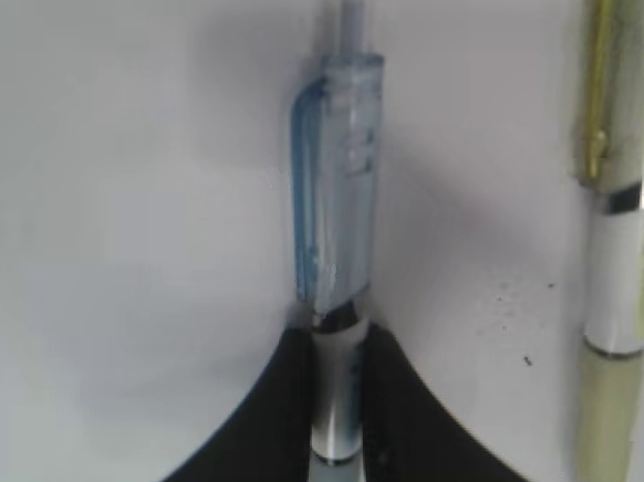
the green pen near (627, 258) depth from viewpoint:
4in
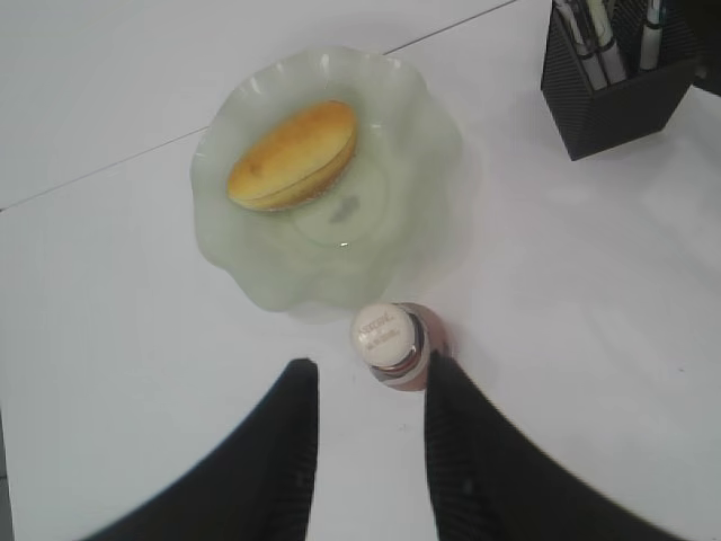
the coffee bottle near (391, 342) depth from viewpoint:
11in
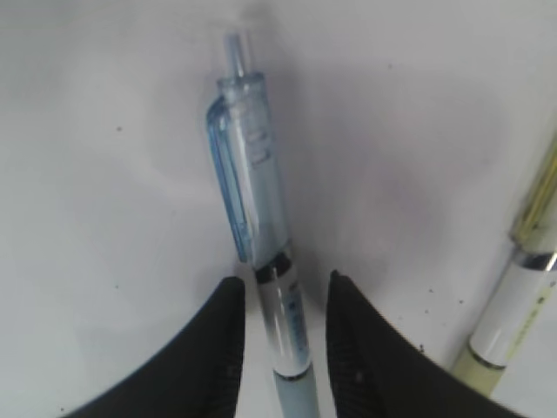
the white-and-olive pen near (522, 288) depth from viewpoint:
5in
